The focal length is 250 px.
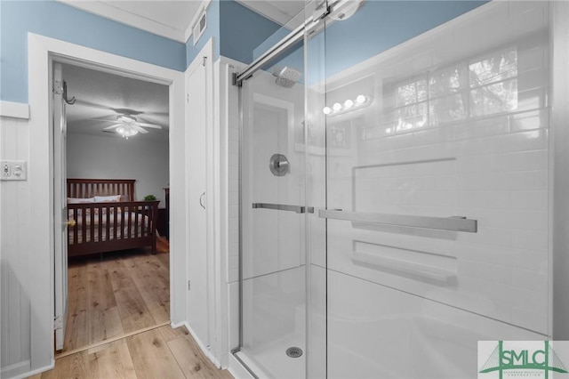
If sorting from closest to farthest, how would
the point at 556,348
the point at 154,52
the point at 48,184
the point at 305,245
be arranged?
the point at 556,348
the point at 305,245
the point at 48,184
the point at 154,52

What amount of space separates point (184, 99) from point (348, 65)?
1.45m

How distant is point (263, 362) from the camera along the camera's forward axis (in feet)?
4.96

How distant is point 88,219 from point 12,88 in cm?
290

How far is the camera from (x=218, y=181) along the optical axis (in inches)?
64.1

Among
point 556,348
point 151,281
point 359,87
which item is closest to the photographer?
point 556,348

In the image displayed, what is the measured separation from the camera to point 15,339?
1510 mm

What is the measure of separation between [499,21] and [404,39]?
0.29m

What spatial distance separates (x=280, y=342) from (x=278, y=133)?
4.14ft

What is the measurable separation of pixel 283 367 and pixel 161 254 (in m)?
3.45

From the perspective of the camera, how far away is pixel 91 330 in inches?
78.2

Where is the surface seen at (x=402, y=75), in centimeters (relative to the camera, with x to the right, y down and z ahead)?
(46, -45, 99)

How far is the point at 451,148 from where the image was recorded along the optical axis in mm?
873

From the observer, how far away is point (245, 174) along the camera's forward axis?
167 cm

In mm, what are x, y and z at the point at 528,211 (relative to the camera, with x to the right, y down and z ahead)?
(718, 64, 748)

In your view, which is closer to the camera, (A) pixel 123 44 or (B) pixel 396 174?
(B) pixel 396 174

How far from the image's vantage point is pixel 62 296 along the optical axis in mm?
1814

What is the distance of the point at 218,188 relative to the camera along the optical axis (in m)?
1.63

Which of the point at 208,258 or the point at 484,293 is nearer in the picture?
the point at 484,293

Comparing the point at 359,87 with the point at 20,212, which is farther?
the point at 20,212

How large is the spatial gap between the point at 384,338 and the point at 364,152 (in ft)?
2.68

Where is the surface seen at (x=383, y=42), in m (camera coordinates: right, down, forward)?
(0.41, -0.61, 1.05)

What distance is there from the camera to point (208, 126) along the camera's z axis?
1706 millimetres
